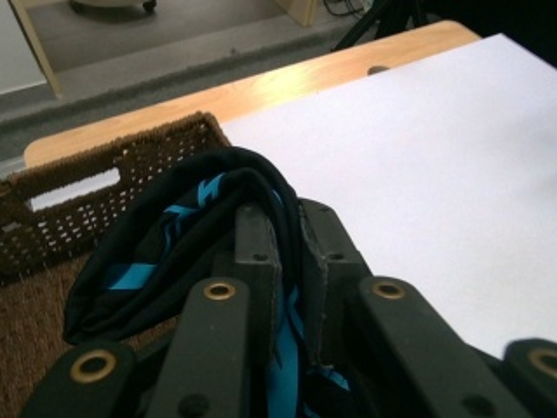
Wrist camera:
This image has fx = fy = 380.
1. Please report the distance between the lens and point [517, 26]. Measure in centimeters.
About 128.0 centimetres
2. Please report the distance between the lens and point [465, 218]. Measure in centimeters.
About 45.4 centimetres
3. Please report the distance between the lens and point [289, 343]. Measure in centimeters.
About 8.8 centimetres
